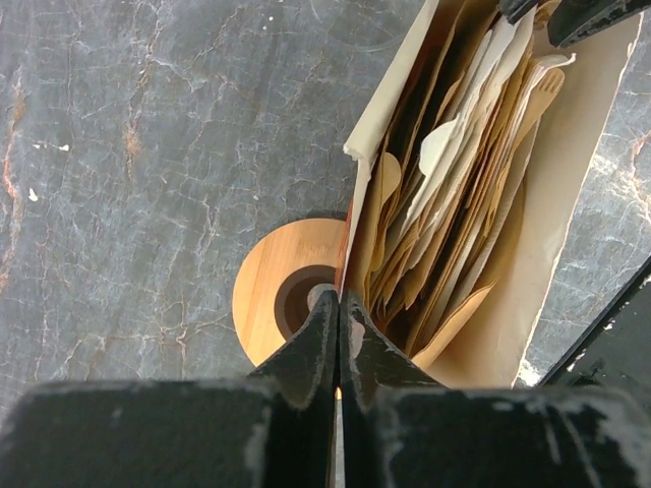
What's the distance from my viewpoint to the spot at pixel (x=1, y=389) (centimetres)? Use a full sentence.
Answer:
Looking through the camera, the spot at pixel (x=1, y=389) is about 37.6 centimetres away.
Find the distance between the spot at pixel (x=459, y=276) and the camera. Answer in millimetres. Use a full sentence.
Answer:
The spot at pixel (x=459, y=276) appears at a camera distance of 150 millimetres.
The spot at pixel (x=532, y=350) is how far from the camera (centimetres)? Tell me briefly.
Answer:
The depth of the spot at pixel (x=532, y=350) is 28.3 centimetres.
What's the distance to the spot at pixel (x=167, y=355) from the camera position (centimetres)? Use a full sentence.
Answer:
The spot at pixel (x=167, y=355) is at a depth of 34.0 centimetres.
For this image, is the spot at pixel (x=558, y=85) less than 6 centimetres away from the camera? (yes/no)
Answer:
No.
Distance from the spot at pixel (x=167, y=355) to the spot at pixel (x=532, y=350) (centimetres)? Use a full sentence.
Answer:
The estimated distance from the spot at pixel (x=167, y=355) to the spot at pixel (x=532, y=350) is 26.4 centimetres.
